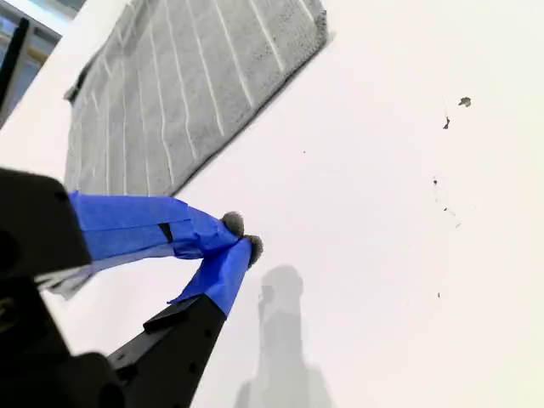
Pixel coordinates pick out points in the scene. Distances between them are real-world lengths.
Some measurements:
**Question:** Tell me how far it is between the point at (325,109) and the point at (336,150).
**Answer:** approx 2.4cm

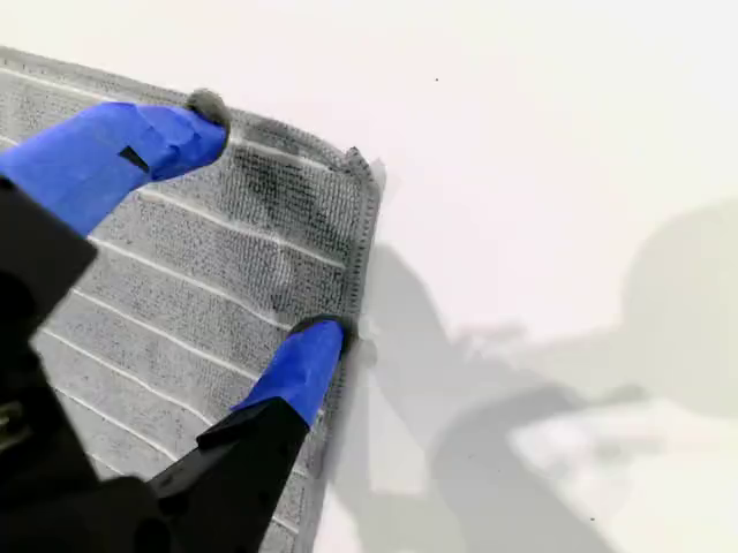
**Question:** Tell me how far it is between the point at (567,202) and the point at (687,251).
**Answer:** approx 2.7cm

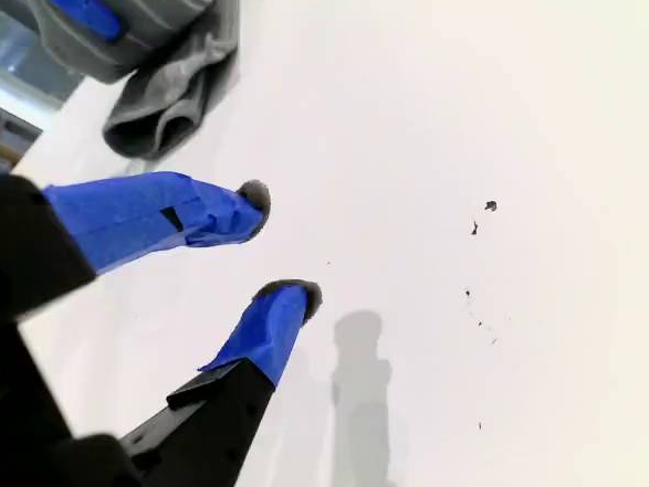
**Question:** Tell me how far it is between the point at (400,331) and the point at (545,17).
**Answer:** approx 12.0cm

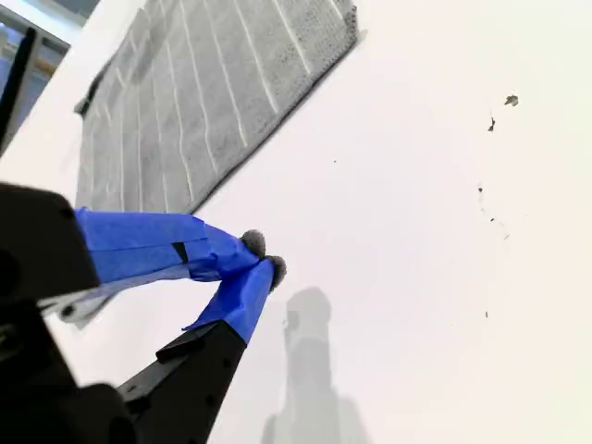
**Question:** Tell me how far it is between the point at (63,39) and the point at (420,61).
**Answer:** approx 301.7cm

